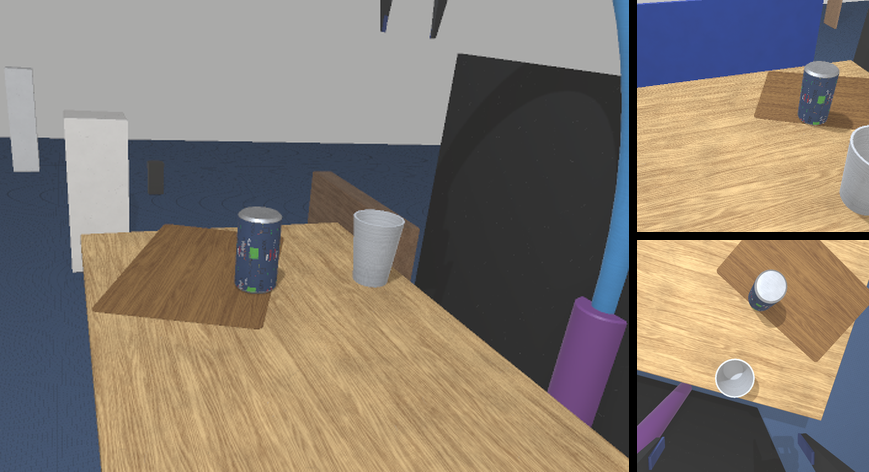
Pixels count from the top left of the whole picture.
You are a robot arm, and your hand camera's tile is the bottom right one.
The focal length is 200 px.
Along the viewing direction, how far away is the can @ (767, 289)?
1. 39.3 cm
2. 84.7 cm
1. 39.3 cm
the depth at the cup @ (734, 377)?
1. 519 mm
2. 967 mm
1. 519 mm
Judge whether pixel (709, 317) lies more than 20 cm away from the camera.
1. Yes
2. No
1. Yes
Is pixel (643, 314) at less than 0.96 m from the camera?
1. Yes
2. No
1. Yes
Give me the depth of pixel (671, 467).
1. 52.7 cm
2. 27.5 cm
1. 52.7 cm
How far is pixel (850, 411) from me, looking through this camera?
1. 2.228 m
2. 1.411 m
2. 1.411 m
